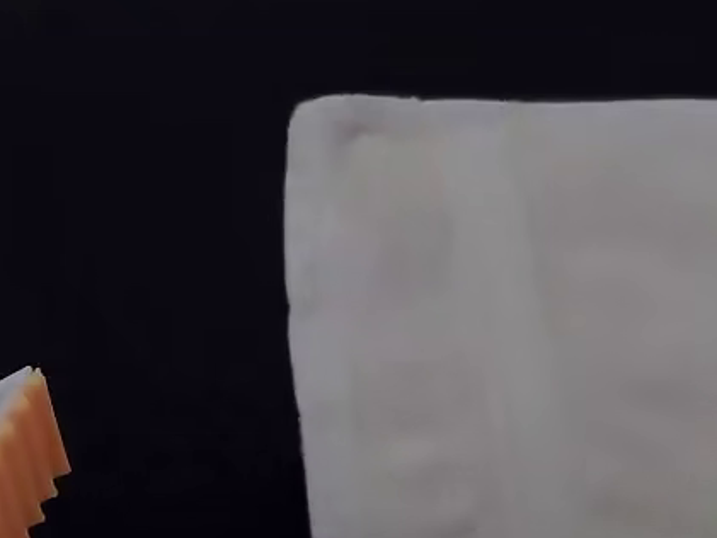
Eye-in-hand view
Q: Tell me the distance from the camera to the point at (358, 91). Answer in a sentence.
A: As far as I can tell, the point at (358, 91) is 15.7 inches from the camera.
Q: What depth would a depth sensor at the camera report for the point at (385, 155)? Answer in a sentence.
A: The camera sees the point at (385, 155) at a depth of 14.9 inches.
Q: I want to know how far the point at (438, 293) is from the camera. Answer in a sentence.
A: The z-distance from the camera to the point at (438, 293) is 13.5 inches.
Q: In the actual world, the point at (385, 155) is how far from the point at (358, 91)? Answer in a sentence.
A: Taking depth into account, the point at (385, 155) and the point at (358, 91) are 1.5 inches apart.
Q: Is the point at (74, 240) more than 30 inches from where the picture was taken? Write 1 for yes and 0 for no.
A: 0
Q: distance the point at (527, 183) and the point at (367, 92)
Answer in a sentence.
A: The estimated distance from the point at (367, 92) to the point at (527, 183) is 3.1 inches.
